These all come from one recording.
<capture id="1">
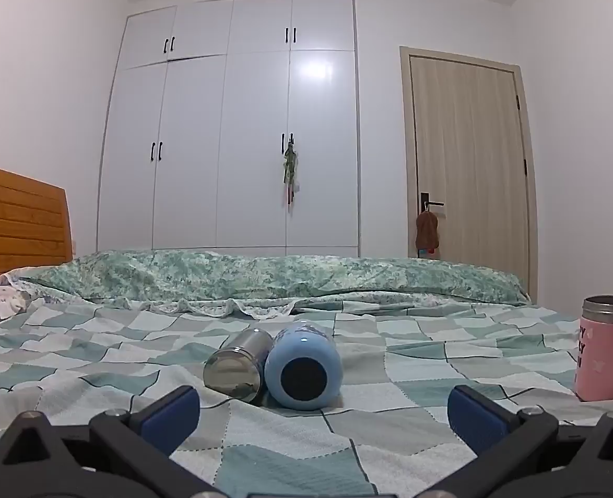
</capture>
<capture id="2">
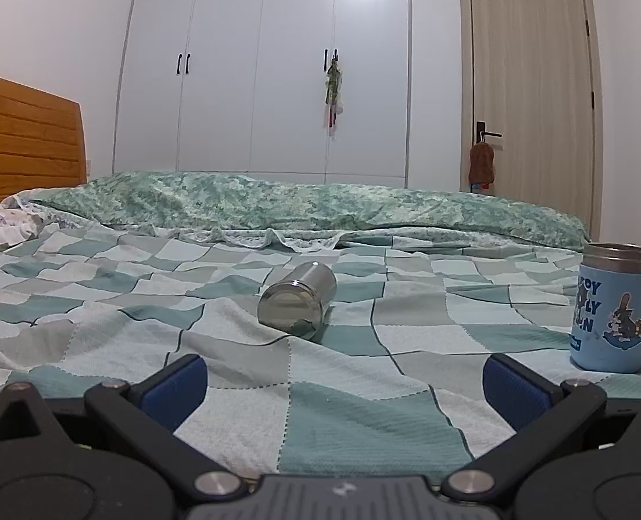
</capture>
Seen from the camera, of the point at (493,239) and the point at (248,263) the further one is the point at (493,239).
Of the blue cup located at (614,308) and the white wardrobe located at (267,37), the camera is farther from the white wardrobe.
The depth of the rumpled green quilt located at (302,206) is 123 centimeters.
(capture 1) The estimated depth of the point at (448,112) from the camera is 240 centimeters.
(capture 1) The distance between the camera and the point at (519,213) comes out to 235 centimeters.
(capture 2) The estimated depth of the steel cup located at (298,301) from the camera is 42 centimeters.
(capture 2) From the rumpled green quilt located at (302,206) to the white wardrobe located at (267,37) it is 153 centimeters.
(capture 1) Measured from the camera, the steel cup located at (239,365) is 39 centimeters away.
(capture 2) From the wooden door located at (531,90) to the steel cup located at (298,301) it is 239 centimeters.
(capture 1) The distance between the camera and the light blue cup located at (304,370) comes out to 38 centimeters.
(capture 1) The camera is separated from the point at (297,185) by 238 centimeters.
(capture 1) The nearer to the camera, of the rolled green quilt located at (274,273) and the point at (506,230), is the rolled green quilt located at (274,273).
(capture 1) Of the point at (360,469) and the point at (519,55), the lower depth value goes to the point at (360,469).
